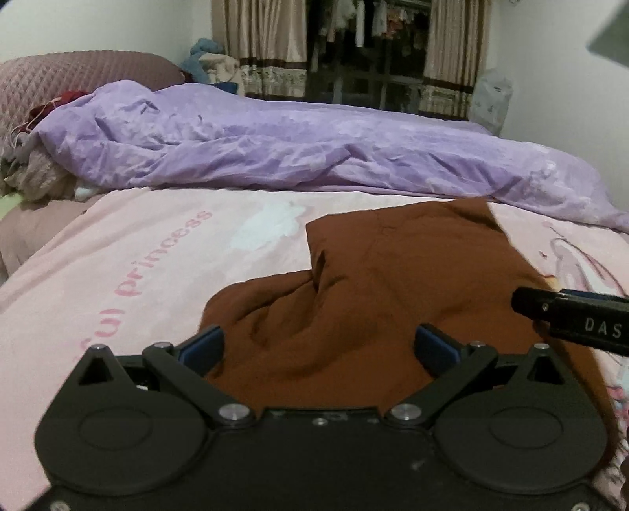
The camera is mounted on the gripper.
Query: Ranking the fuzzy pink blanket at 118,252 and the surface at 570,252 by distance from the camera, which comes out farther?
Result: Between the fuzzy pink blanket at 118,252 and the surface at 570,252, the object deeper in the scene is the surface at 570,252.
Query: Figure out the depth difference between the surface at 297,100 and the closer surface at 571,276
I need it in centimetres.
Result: The camera's distance to the surface at 297,100 is greater than its distance to the surface at 571,276 by 180.4 cm.
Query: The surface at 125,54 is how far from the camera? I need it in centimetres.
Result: The depth of the surface at 125,54 is 110.6 cm.
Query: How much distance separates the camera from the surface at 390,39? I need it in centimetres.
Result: The photo places the surface at 390,39 at a depth of 249.0 cm.
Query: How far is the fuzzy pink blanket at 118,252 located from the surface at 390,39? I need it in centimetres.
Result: The estimated distance from the surface at 390,39 to the fuzzy pink blanket at 118,252 is 331.3 cm.
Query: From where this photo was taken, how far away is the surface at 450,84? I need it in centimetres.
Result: In this image, the depth of the surface at 450,84 is roughly 213.7 cm.
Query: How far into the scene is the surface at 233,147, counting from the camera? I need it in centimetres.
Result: From the viewpoint of this photo, the surface at 233,147 is 54.6 cm away.
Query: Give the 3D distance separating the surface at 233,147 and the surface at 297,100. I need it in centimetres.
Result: In the real scene, the surface at 233,147 and the surface at 297,100 are separated by 192.6 cm, point to point.
